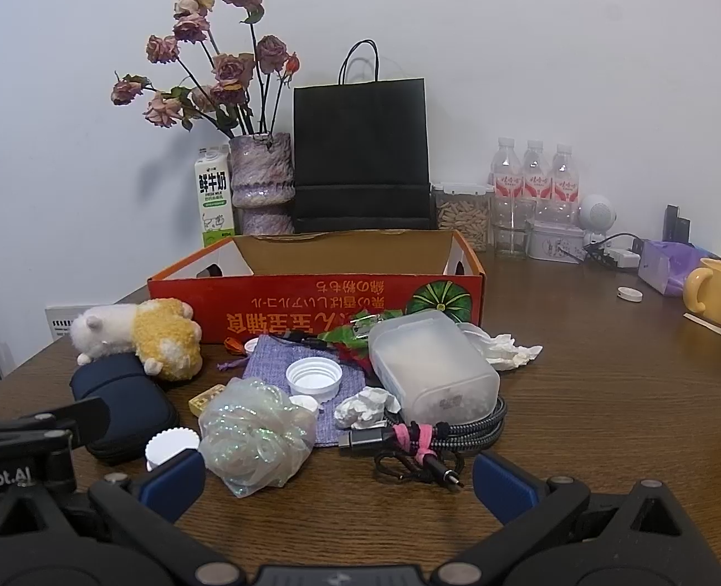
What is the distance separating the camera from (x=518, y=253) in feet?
2.332

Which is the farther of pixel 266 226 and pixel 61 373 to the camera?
pixel 266 226

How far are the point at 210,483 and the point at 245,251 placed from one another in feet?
1.429

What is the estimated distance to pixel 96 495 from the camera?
66 millimetres

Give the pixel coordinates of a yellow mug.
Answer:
(717, 291)

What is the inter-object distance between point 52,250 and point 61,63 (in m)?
0.606

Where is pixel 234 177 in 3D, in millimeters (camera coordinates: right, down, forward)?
(-248, -238, 780)

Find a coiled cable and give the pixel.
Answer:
(429, 438)

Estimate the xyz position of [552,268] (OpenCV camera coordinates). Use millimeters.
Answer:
(326, -50, 649)

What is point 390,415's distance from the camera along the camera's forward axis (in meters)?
0.244

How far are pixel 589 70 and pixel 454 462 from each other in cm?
86.5

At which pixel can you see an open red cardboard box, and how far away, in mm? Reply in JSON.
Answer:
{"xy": [318, 310], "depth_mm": 372}

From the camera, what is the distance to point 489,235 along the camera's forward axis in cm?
74.3

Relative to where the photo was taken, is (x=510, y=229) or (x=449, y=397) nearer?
(x=449, y=397)

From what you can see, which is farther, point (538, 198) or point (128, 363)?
point (538, 198)

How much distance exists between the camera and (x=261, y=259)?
604 millimetres

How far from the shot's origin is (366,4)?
72.7 cm

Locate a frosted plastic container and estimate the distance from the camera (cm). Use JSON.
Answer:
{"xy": [431, 366], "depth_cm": 25.5}

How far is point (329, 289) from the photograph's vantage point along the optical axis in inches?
14.31

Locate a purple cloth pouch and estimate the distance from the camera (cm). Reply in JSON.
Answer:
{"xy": [279, 366], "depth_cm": 32.3}

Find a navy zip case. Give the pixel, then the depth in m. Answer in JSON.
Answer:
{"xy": [124, 404], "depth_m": 0.248}

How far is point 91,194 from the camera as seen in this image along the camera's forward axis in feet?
3.173

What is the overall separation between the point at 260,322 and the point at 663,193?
0.897 meters
